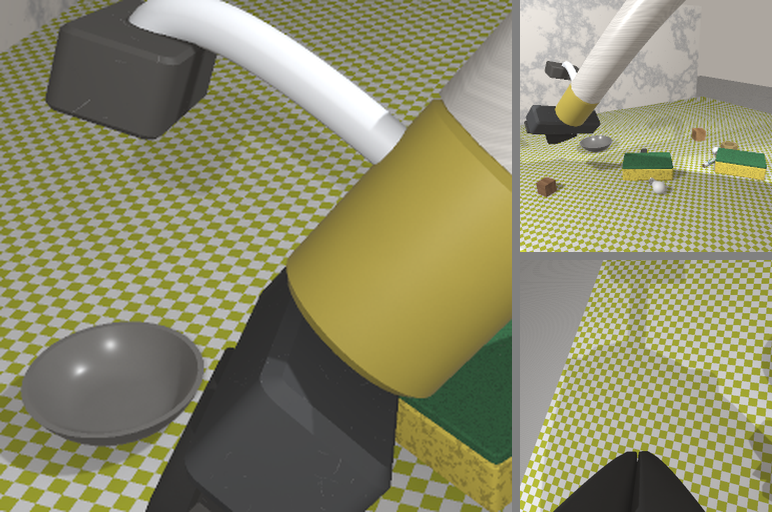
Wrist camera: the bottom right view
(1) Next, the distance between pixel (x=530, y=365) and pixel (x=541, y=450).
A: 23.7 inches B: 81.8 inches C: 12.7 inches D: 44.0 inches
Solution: D
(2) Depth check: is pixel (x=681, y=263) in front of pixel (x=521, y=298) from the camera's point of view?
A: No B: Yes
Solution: B
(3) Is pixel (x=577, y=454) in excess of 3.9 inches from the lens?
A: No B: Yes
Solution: B
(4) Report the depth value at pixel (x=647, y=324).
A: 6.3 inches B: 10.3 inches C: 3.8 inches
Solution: B
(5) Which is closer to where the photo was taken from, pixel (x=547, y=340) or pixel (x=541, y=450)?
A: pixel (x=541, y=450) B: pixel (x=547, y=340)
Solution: A
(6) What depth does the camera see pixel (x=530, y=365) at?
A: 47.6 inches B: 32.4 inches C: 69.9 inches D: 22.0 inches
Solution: A
